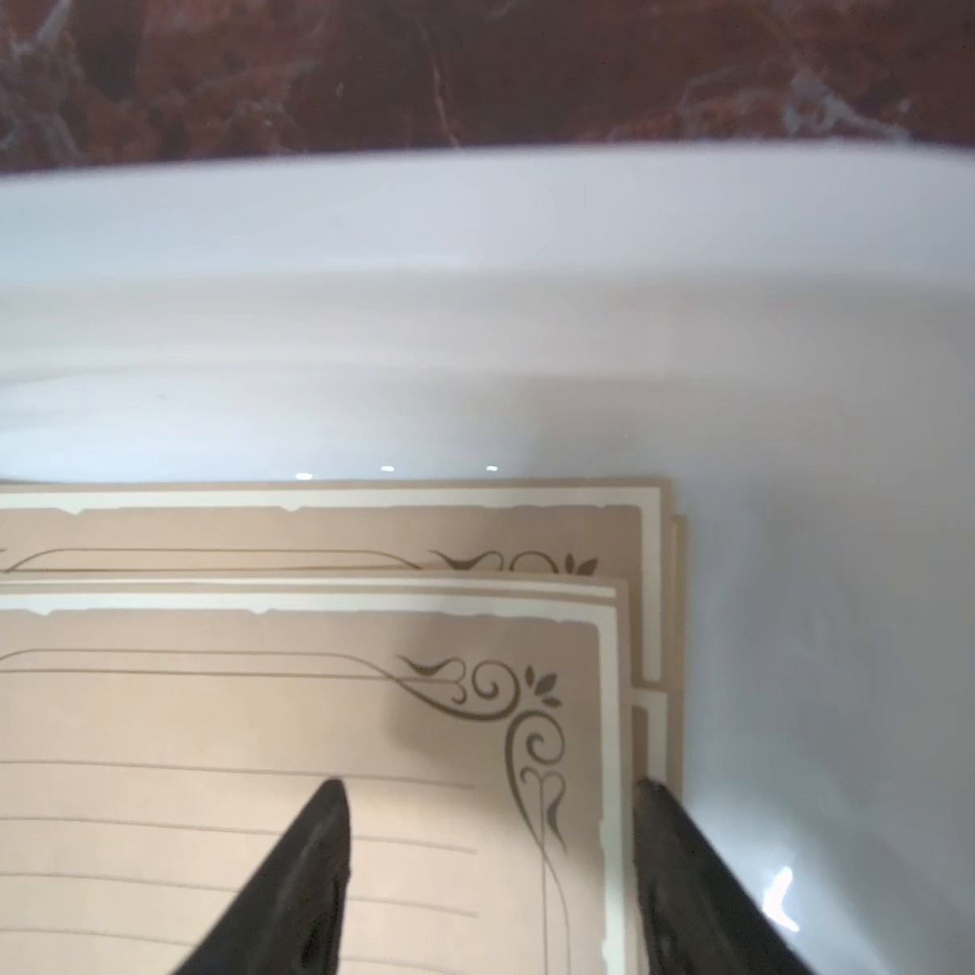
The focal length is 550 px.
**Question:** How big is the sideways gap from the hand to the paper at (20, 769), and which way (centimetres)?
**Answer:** Left: 10.4 centimetres.

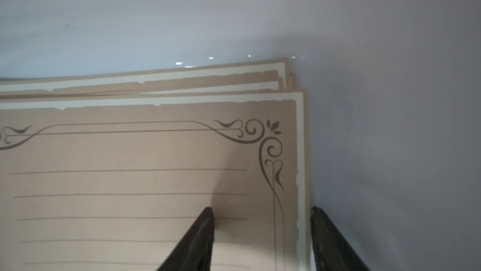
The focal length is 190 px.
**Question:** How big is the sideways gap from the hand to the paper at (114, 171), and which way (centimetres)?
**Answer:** Left: 7.7 centimetres.

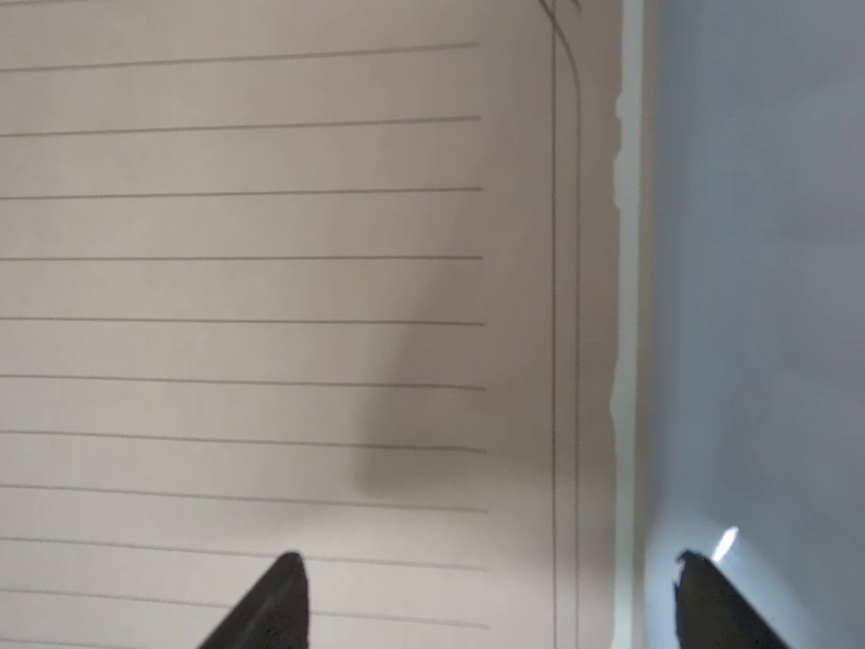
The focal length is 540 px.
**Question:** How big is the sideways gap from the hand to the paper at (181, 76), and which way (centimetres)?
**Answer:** Left: 6.1 centimetres.

